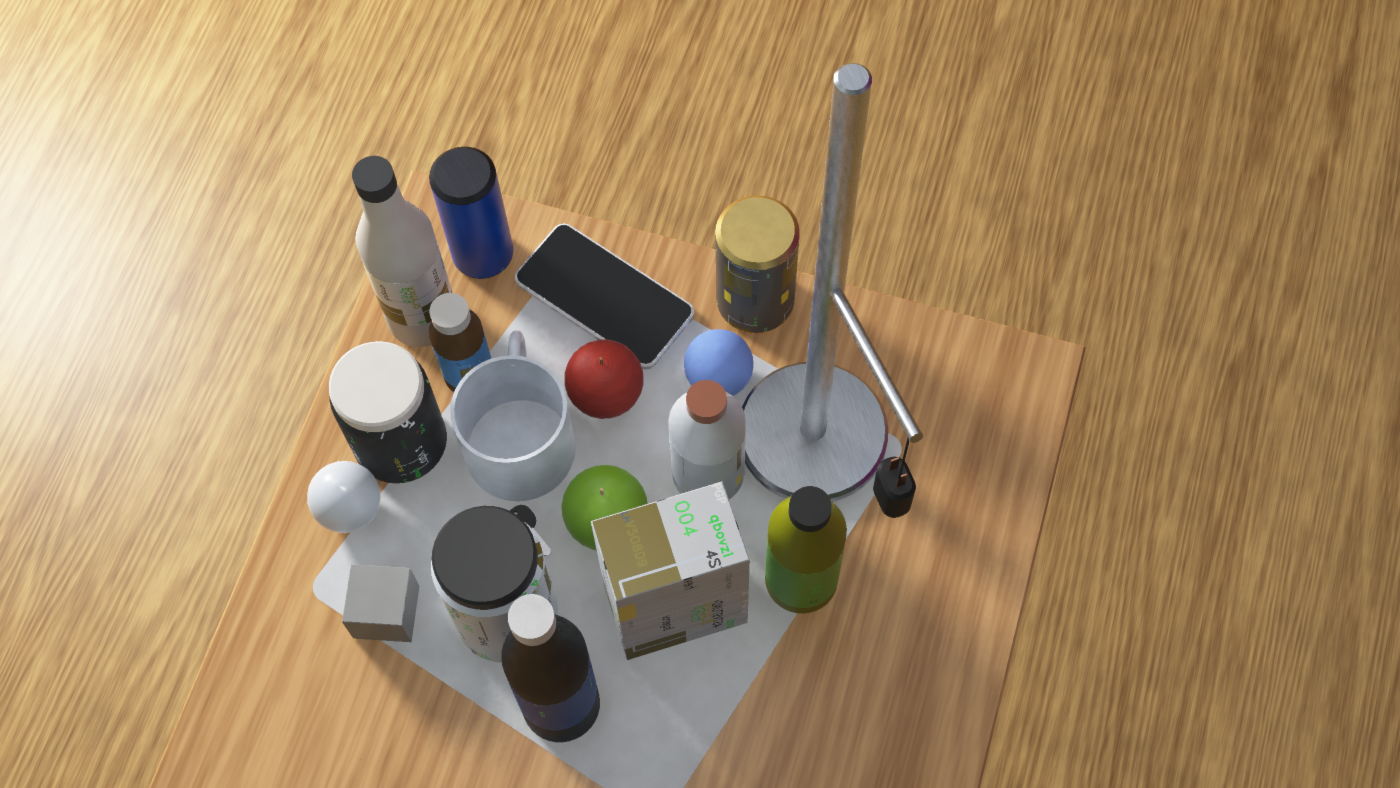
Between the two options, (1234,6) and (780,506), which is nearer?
(780,506)

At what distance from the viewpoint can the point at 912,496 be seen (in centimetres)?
122.6

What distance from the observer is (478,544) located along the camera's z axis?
1270 mm

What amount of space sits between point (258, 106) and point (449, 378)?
101.8cm

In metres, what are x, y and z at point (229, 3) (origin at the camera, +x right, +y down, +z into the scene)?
(-0.630, -0.523, 2.395)

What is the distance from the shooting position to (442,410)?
1.473 metres

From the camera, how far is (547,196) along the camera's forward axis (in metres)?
2.268

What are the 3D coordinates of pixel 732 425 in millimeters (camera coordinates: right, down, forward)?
(24, 24, 1336)

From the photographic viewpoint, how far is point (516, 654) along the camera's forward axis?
121.1 centimetres

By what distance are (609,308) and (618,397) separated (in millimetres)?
106

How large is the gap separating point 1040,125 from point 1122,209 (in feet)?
0.510

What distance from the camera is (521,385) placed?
1.443 m

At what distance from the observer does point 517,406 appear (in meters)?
1.469

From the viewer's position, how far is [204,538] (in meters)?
2.089

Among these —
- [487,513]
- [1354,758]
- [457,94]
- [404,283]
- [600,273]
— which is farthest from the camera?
[457,94]

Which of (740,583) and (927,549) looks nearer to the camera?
(740,583)

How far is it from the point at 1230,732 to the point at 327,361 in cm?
113.8
